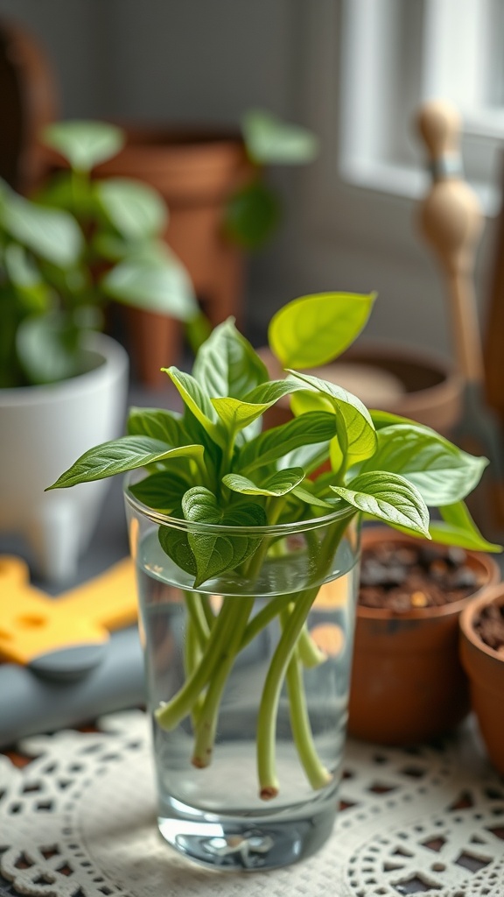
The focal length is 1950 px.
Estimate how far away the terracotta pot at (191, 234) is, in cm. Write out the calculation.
Edges: (129, 129), (175, 364)
Actual span: about 14.2 cm
Span in the image = sqrt((175 - 129)^2 + (364 - 129)^2) = 239 px
Depth = focal length * actual span / span in the image = 1950 * 14.2 / 239 = 115.9 cm
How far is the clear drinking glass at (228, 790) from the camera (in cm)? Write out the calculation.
Edges: (245, 528), (245, 870)
Actual span: about 12.6 cm
Span in the image = 870 - 528 = 342 px
Depth = focal length * actual span / span in the image = 1950 * 12.6 / 342 = 71.8 cm
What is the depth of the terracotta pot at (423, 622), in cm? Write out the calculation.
Edges: (397, 531), (397, 745)
Actual span: about 8.6 cm
Span in the image = 745 - 531 = 214 px
Depth = focal length * actual span / span in the image = 1950 * 8.6 / 214 = 78.4 cm
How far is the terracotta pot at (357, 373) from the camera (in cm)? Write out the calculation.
Edges: (269, 377), (461, 383)
Actual span: about 9.5 cm
Span in the image = sqrt((461 - 269)^2 + (383 - 377)^2) = 192 px
Depth = focal length * actual span / span in the image = 1950 * 9.5 / 192 = 96.5 cm
